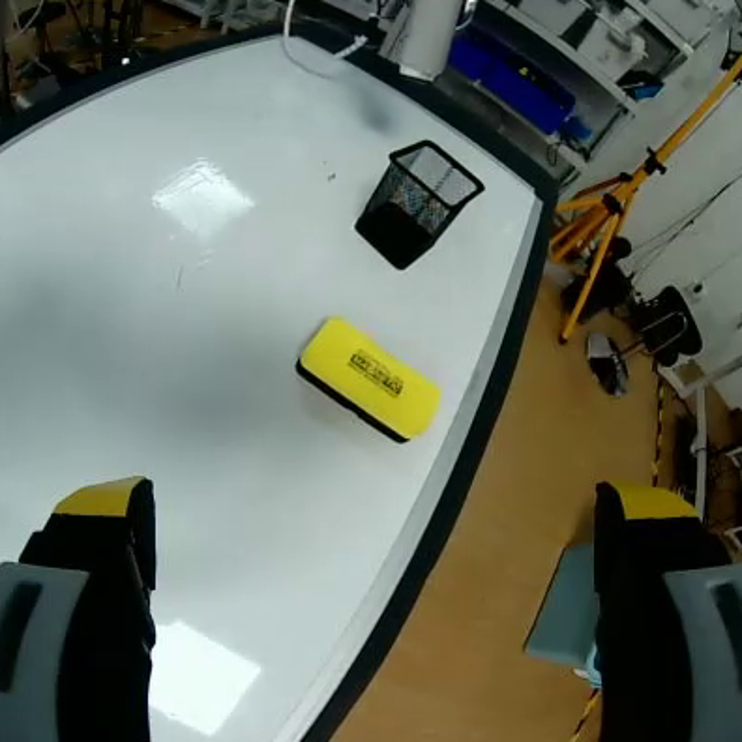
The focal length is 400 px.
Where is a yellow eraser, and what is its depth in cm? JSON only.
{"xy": [341, 362], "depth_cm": 29.2}
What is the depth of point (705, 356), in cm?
230.0
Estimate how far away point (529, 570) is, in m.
1.084
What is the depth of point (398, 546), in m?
0.259
